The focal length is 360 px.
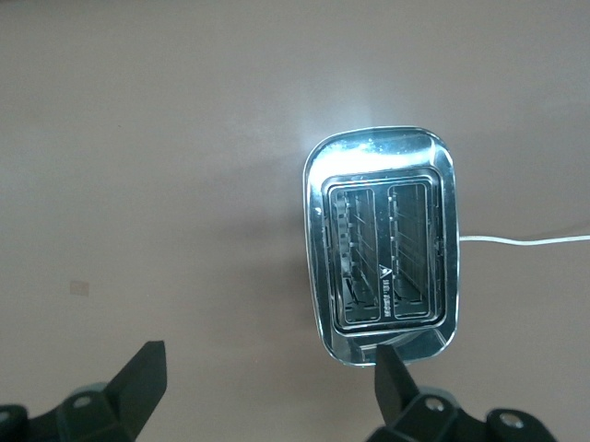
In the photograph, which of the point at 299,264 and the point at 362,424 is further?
the point at 362,424

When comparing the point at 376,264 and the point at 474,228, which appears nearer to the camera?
the point at 376,264

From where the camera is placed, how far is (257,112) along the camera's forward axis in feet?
1.714

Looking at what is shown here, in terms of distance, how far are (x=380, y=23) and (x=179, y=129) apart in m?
0.328

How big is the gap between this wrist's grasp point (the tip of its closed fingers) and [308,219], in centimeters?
20.9

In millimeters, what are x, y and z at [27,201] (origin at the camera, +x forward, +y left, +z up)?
(539, 412, 32)

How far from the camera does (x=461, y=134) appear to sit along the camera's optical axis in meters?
0.526

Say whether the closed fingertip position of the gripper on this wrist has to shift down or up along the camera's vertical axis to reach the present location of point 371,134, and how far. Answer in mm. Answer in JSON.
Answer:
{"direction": "up", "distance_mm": 145}

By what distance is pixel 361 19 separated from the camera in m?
0.504

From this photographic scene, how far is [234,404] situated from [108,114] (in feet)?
1.634

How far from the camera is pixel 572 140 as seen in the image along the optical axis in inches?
20.69

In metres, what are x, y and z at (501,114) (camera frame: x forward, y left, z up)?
(0.521, -0.301, 0.159)

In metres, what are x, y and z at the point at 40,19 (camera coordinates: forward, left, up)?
(0.506, 0.367, 0.290)

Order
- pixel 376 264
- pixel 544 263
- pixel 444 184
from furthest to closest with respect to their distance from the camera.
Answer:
pixel 544 263 → pixel 376 264 → pixel 444 184

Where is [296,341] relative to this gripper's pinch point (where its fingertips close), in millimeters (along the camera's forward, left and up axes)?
(408, -9, -131)

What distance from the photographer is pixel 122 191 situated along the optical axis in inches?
21.17

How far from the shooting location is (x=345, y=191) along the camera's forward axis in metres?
0.355

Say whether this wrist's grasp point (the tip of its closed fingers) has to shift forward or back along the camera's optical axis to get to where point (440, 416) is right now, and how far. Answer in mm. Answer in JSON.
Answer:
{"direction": "back", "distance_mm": 64}

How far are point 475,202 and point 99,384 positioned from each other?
2.186 feet

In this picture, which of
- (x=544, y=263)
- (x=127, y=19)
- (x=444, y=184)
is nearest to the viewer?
(x=444, y=184)

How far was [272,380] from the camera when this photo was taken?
58.1 centimetres

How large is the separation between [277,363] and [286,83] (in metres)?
0.435

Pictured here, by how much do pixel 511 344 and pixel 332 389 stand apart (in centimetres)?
29.9

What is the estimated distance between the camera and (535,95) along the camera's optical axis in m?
0.517

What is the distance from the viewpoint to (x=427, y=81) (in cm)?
51.5

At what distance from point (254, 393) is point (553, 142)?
60.7 centimetres

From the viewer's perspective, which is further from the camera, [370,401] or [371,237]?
[370,401]
